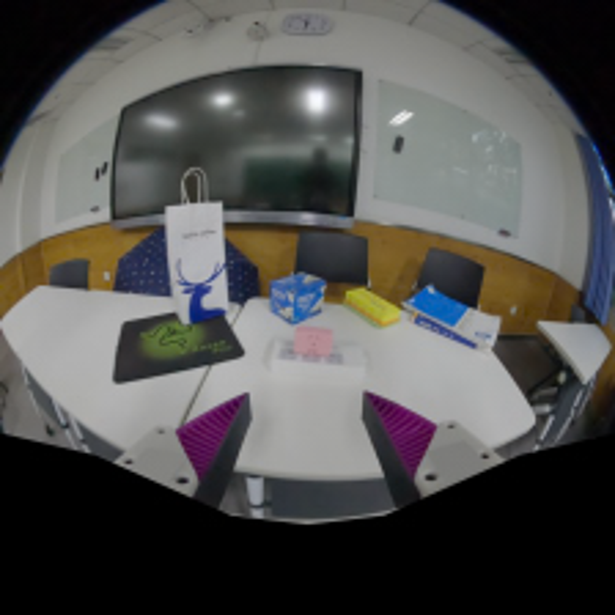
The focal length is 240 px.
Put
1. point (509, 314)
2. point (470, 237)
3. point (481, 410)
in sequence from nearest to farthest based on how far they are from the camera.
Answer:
1. point (481, 410)
2. point (470, 237)
3. point (509, 314)

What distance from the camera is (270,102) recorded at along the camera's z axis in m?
1.05

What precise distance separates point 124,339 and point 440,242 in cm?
191.6

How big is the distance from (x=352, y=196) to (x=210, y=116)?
109.8 cm

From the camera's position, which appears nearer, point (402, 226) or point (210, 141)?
point (210, 141)

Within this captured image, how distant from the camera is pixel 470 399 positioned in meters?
0.37

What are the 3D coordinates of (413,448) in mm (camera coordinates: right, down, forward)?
(47, 64, 86)

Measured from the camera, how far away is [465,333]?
0.55 meters

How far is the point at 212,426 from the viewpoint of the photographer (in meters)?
0.11

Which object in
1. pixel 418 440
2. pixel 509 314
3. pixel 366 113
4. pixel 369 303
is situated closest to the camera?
pixel 418 440

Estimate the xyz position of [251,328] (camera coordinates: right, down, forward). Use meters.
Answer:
(-0.137, 0.052, 0.569)

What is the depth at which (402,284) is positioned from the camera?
1745 mm

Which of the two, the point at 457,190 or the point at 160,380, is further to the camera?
the point at 457,190

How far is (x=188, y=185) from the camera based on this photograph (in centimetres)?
130.9

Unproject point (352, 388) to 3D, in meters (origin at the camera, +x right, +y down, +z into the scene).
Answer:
(0.081, 0.148, 0.411)

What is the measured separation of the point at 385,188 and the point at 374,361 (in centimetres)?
136.0

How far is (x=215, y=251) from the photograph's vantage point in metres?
0.53

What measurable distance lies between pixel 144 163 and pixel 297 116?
1.13 metres

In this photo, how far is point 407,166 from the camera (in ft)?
4.34

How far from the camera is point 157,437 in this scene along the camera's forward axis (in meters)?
0.08

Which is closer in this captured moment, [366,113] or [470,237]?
[366,113]

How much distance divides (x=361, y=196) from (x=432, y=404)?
143.1cm

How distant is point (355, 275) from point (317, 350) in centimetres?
105.2
